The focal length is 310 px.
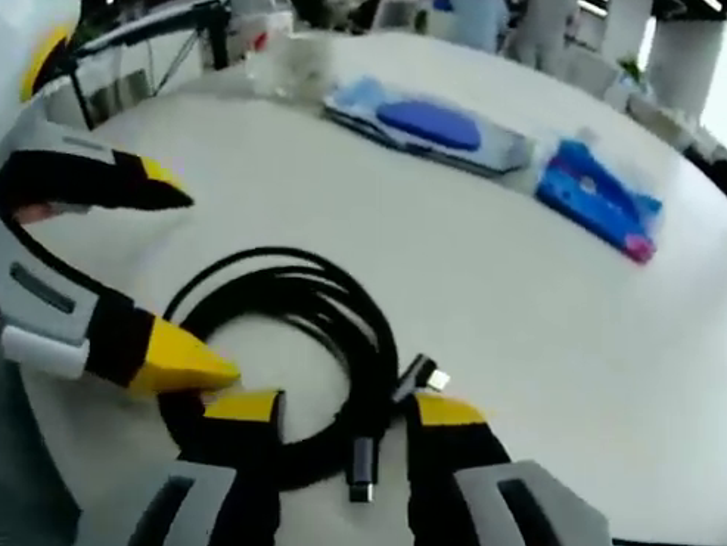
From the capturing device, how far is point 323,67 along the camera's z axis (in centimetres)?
28.3

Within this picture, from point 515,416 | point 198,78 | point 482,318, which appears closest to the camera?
point 515,416

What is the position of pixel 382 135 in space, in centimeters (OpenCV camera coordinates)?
(1.9, -12.3, 26.1)

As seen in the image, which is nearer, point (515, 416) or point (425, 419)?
point (425, 419)

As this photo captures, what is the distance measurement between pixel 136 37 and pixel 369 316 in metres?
0.549

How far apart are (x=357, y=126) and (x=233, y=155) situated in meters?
0.119

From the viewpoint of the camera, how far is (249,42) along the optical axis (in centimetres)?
28.0

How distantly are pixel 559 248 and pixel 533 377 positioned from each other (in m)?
0.109

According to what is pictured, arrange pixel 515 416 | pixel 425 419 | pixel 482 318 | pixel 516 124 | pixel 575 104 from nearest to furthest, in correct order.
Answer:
1. pixel 425 419
2. pixel 515 416
3. pixel 482 318
4. pixel 516 124
5. pixel 575 104

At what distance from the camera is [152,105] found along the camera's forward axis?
0.344 meters

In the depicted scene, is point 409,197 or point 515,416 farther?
point 409,197

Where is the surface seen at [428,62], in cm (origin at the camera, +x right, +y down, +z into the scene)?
(14.1, -42.3, 52.2)

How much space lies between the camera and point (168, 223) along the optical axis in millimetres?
184

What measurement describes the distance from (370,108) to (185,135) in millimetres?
204

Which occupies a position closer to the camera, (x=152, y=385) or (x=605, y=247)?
(x=152, y=385)

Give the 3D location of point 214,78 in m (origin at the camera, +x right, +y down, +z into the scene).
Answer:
(-0.249, -0.330, 0.412)

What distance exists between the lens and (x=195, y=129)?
279 mm

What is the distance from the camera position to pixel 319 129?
0.912 ft

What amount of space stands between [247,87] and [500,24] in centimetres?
247.3

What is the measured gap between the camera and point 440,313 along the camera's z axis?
6.16 inches

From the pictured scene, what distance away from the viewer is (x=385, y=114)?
11.09 inches

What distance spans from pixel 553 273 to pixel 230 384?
0.198 metres

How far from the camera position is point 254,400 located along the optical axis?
0.092m
